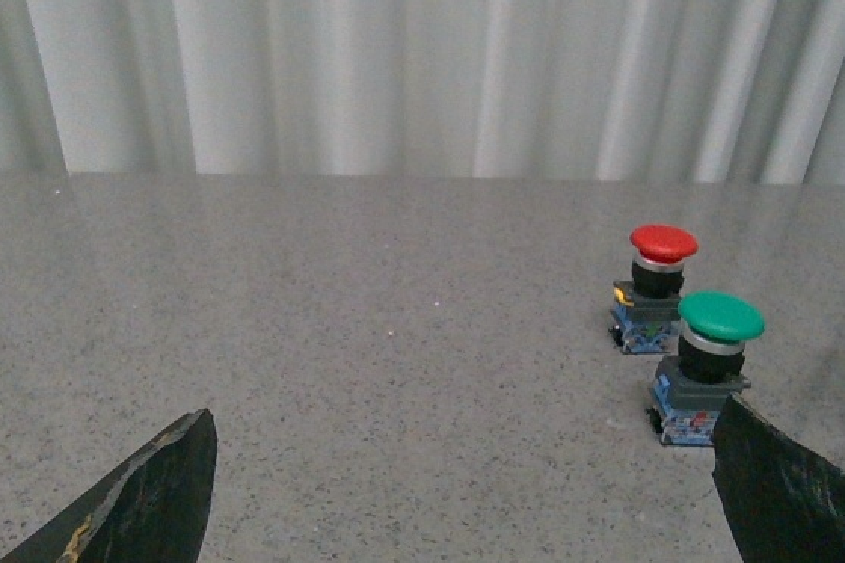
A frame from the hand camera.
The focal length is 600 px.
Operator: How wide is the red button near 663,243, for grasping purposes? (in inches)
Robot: 1.4
